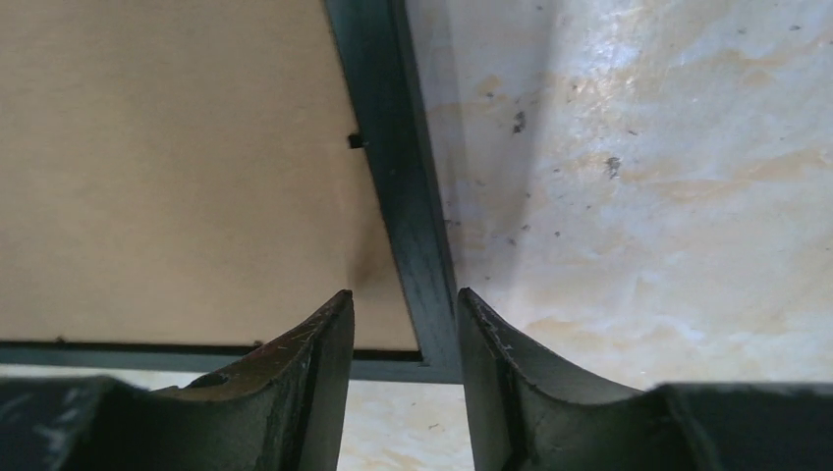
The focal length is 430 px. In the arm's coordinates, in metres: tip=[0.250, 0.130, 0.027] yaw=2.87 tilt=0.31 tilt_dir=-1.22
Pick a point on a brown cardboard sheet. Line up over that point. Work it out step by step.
Brown cardboard sheet: pixel (192, 225)
Spot straight below the gripper: (407, 290)
Offset right in the picture: about -0.078 m
Offset up in the picture: about 0.019 m
Picture right, in the arm's axes = (cos(yaw), sin(yaw)) = (cos(2.87), sin(2.87)) = (-0.963, 0.268)
Picture up, in the arm's axes = (-sin(yaw), cos(yaw)) = (-0.268, -0.963)
Move = offset right * picture right + offset up * picture up = -0.078 * (-0.963, 0.268) + 0.019 * (-0.268, -0.963) = (0.070, -0.039) m
New position = tip + move = (0.250, 0.130) + (0.070, -0.039) = (0.320, 0.091) m
Distance to move = sqrt(0.070^2 + (-0.039)^2) = 0.080 m
Already lined up (within 0.02 m)? 0.080 >= 0.02, so no
